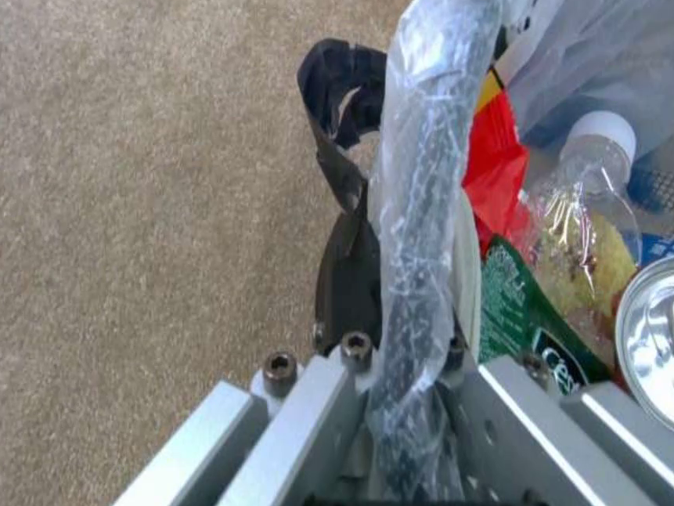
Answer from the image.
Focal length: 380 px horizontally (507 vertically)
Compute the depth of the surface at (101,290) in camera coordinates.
It's 31.9 cm away.
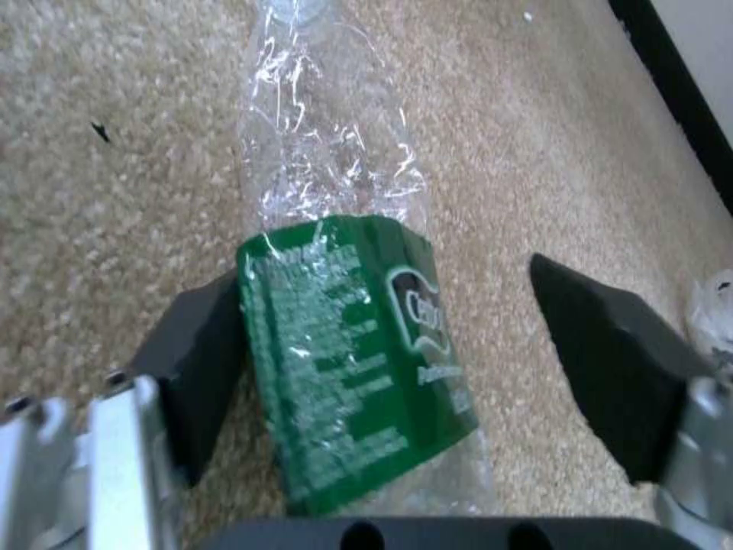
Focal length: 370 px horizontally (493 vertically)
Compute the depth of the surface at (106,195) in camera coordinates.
It's 10.2 cm away.
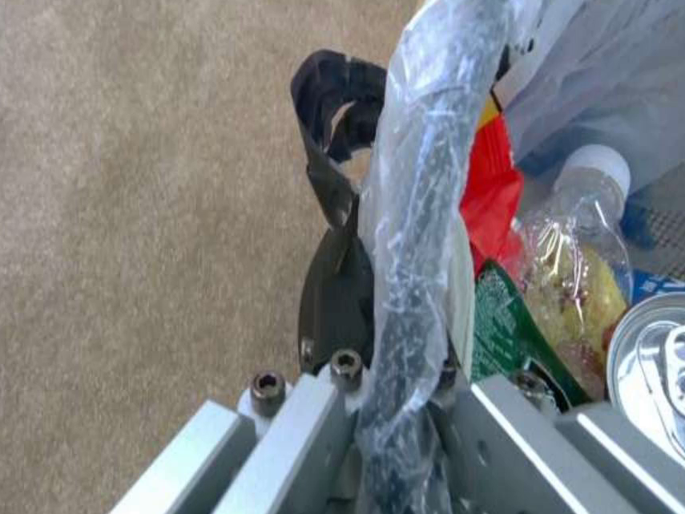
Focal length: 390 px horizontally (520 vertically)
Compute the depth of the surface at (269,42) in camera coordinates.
It's 60.0 cm away.
